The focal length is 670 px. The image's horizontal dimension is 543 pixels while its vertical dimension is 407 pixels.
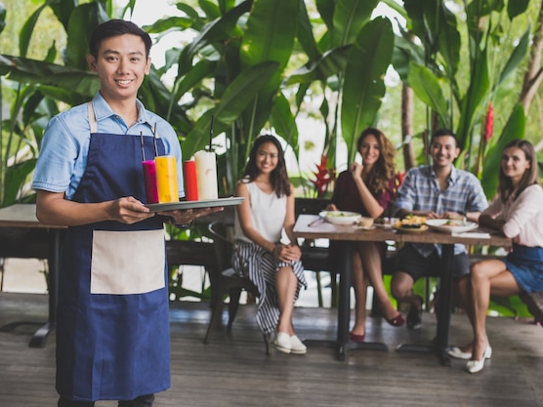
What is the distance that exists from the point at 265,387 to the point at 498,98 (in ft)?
8.06

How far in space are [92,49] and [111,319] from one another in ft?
2.29

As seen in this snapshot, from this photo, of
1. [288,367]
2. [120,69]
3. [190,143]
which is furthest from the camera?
[190,143]

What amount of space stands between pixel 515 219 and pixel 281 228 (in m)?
1.20

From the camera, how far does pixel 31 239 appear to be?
13.7 ft

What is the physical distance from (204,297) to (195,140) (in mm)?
1208

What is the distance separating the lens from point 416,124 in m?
6.54

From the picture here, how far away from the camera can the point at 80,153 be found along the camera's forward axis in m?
1.69

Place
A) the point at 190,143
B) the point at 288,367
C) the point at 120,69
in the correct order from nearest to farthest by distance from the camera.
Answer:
the point at 120,69
the point at 288,367
the point at 190,143

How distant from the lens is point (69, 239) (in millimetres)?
1759

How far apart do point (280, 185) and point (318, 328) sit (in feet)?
2.96

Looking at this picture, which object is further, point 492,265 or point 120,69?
point 492,265

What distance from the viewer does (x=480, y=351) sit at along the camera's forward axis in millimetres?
3276

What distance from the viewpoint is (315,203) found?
431 cm

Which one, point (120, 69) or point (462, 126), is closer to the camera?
point (120, 69)

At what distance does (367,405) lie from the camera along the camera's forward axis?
287cm

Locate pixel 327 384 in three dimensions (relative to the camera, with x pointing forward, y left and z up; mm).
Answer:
(3089, -259, -832)

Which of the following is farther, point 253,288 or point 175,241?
point 175,241

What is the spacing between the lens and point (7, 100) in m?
5.37

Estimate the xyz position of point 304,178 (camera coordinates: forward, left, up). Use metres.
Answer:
(4.82, -0.24, 0.18)

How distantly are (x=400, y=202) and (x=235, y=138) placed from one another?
3.99ft

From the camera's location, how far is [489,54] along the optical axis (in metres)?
5.27

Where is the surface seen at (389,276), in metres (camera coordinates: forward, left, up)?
(4.35, -0.76, -0.48)
